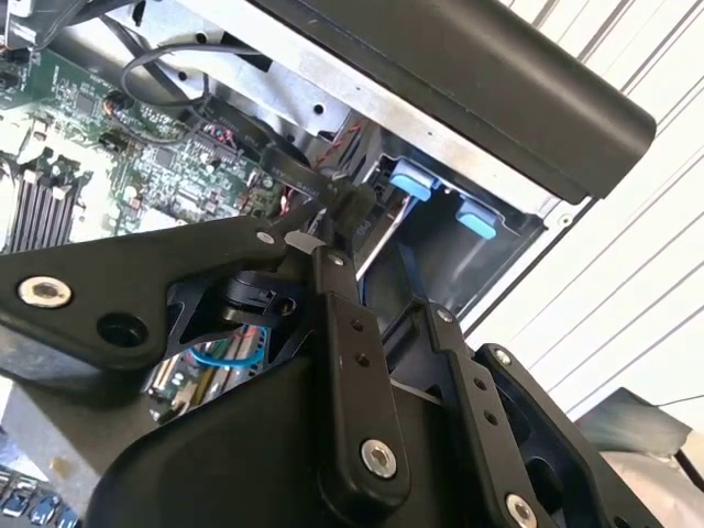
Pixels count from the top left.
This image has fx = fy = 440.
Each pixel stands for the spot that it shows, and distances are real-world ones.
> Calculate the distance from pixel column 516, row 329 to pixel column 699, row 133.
approx. 19.9 cm
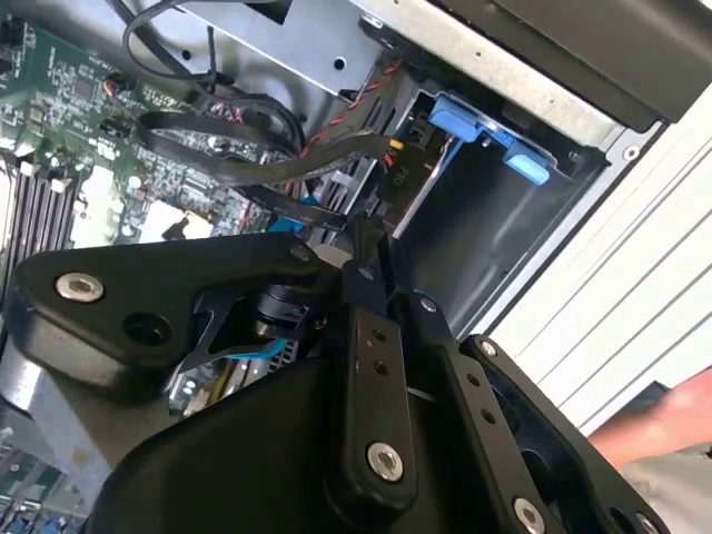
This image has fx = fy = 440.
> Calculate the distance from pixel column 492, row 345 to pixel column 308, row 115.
approx. 22.1 cm
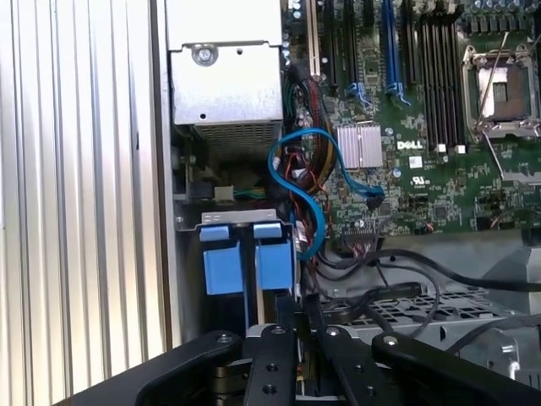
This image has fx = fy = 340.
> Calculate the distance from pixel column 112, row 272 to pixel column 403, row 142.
approx. 32.5 cm
